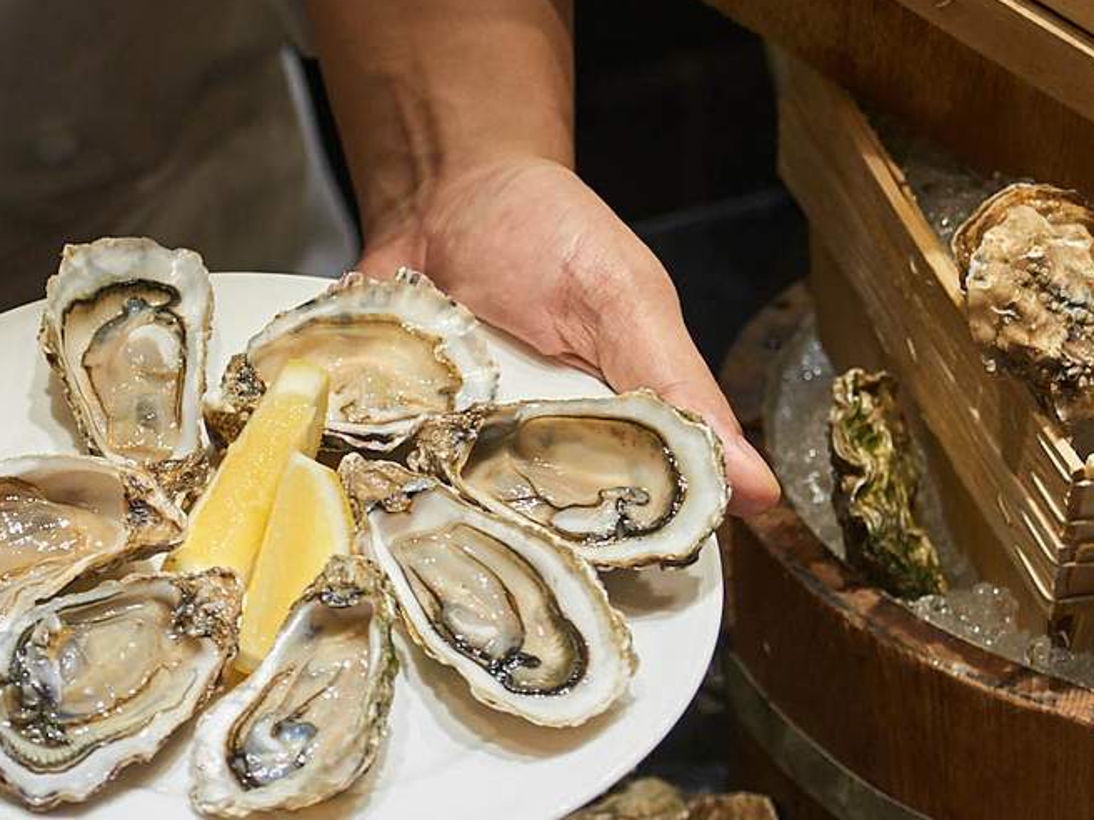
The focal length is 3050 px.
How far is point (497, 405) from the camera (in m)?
0.90
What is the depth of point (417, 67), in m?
1.08
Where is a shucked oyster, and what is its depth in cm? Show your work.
Position in the image: (587, 470)
Endpoints: (417, 439), (727, 499)
Span in the image = √((727 - 417)² + (499 - 439)²) = 316 px
Actual span ≈ 9.3 cm
Depth = focal length × actual span / span in the image = 3050 × 9.3 / 316 = 89.8 cm
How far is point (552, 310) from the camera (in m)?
0.96
